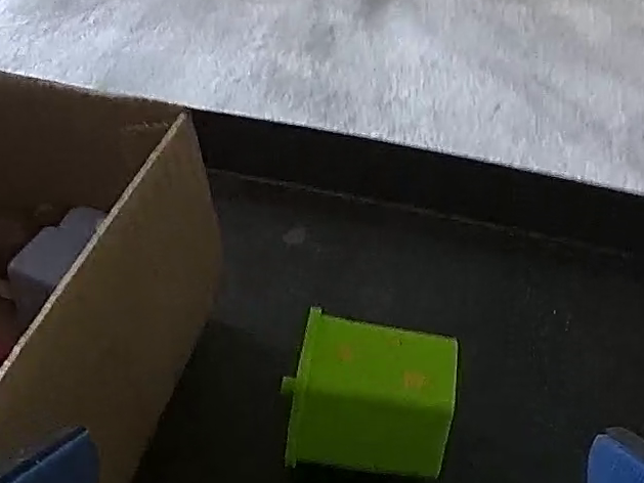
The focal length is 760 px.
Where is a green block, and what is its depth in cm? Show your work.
Location: (374, 393)
Edge pixels: (362, 470), (374, 325)
Size in the image = √((374 − 362)² + (470 − 325)²) = 145 px
Physical size ≈ 4.2 cm
Depth = focal length × physical size / size in the image = 760 × 4.2 / 145 = 22.0 cm
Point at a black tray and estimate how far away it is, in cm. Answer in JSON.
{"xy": [590, 309], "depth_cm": 28.1}
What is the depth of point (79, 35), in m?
0.461
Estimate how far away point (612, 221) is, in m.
0.295
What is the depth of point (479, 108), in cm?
39.4
